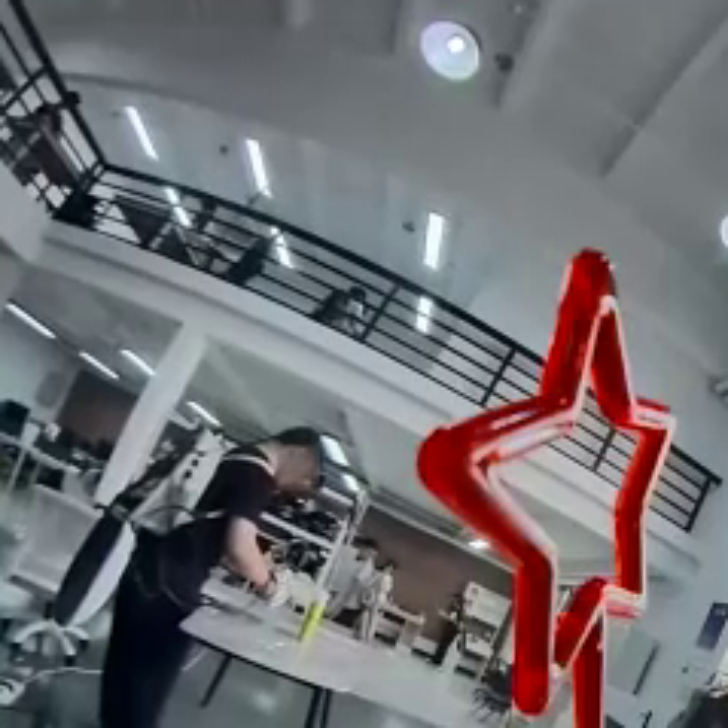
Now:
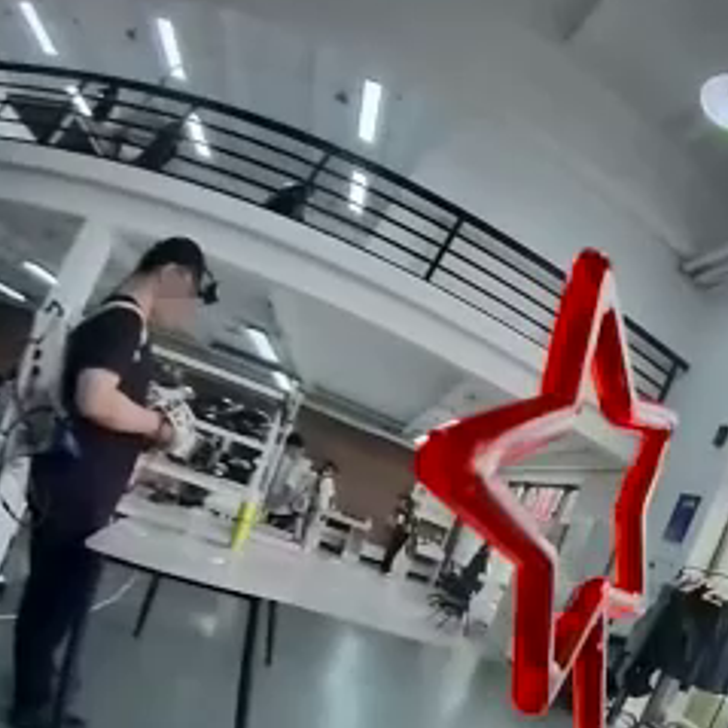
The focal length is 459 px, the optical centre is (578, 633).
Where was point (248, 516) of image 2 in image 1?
[316, 613]
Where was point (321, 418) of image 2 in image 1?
[384, 518]
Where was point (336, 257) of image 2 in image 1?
[404, 382]
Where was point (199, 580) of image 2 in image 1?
[268, 665]
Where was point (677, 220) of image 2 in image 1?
[706, 343]
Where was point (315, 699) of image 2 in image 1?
out of view
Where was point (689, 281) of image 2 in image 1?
[720, 401]
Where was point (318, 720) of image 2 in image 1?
out of view
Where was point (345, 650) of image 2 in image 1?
out of view
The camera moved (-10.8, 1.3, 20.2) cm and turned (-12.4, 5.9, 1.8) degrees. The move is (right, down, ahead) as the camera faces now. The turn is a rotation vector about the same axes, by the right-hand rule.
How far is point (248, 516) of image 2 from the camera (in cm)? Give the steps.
Match in image 1: (316, 613)
Lens distortion: too large to triangulate
Estimated depth ≈ 144.0 cm
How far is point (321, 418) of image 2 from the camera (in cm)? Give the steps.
Match in image 1: (384, 518)
Lens distortion: too large to triangulate
Estimated depth ≈ 572.3 cm
